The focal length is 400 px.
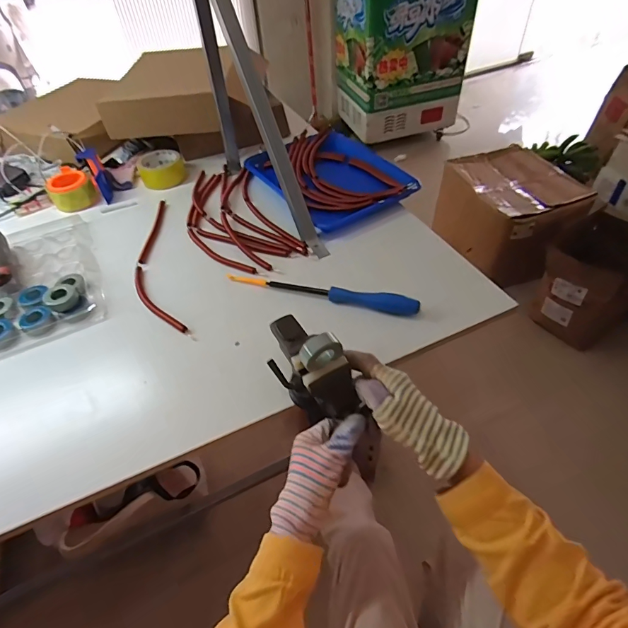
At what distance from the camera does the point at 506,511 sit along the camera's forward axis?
370 millimetres

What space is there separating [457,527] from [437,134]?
240.9 cm

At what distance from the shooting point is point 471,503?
38.4 cm

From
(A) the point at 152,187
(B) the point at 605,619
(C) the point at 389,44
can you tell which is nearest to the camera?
(B) the point at 605,619

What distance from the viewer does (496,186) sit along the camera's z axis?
5.056ft

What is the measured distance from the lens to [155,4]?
1.842 m

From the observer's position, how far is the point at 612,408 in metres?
1.399

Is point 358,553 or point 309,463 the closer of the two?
point 309,463

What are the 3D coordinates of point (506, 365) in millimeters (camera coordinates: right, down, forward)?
(723, 192, 1505)

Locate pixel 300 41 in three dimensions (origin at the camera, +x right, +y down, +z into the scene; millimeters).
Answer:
(-73, -1519, 2234)

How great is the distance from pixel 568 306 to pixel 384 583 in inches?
47.24

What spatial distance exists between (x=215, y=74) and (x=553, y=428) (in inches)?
60.02

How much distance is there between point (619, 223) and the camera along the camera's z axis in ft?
4.702

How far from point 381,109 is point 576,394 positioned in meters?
1.667

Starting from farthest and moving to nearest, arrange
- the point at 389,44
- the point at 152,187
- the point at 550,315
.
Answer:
1. the point at 389,44
2. the point at 550,315
3. the point at 152,187

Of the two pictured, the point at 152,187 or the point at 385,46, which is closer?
the point at 152,187

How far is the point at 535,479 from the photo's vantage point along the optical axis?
146.8 cm

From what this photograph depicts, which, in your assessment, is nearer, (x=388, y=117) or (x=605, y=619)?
(x=605, y=619)

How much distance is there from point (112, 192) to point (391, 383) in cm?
75.8

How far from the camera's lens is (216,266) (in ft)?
2.222

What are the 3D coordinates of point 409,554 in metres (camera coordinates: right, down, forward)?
(0.225, 0.565, 0.941)

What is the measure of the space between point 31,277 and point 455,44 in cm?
209.2

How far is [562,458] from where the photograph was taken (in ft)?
4.733
